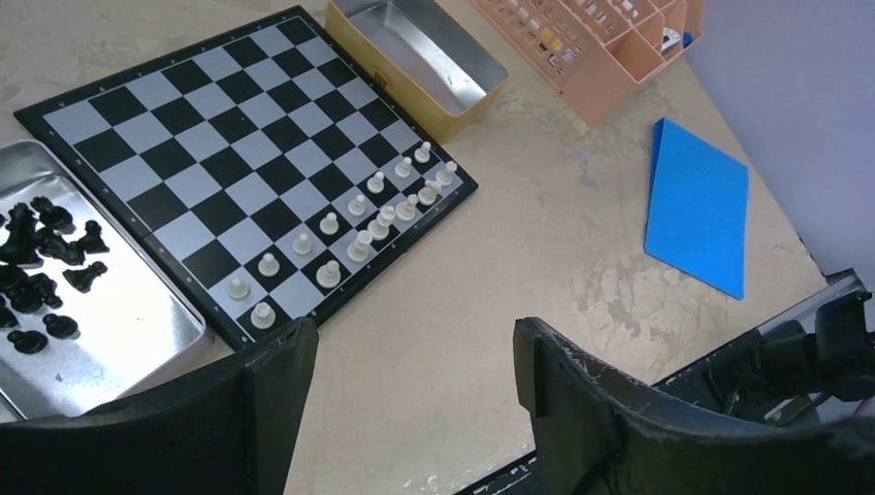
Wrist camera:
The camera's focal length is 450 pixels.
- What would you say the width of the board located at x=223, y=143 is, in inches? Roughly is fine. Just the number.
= 11
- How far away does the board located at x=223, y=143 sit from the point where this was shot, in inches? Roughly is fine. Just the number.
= 15
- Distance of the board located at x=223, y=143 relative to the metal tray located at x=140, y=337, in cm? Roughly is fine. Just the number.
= 17
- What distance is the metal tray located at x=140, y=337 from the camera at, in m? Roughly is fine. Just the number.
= 0.33
